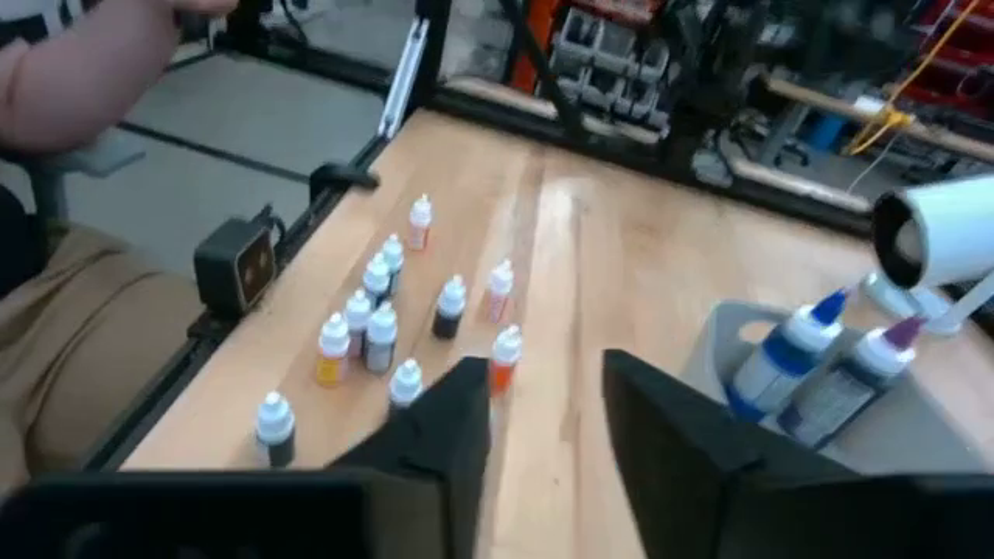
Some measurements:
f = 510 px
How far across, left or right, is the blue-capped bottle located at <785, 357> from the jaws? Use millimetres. For the blue-capped bottle located at <785, 357>: 173 millimetres right.
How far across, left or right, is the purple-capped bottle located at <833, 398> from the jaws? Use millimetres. For the purple-capped bottle located at <833, 398>: 210 millimetres right.
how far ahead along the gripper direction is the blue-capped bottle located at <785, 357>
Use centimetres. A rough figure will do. About 19 centimetres, forward only.
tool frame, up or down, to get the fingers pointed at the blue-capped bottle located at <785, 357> In the gripper's own frame, pointing straight at the blue-capped bottle located at <785, 357> requires the gripper to move down.
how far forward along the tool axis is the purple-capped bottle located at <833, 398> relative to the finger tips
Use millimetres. Looks like 190 millimetres.
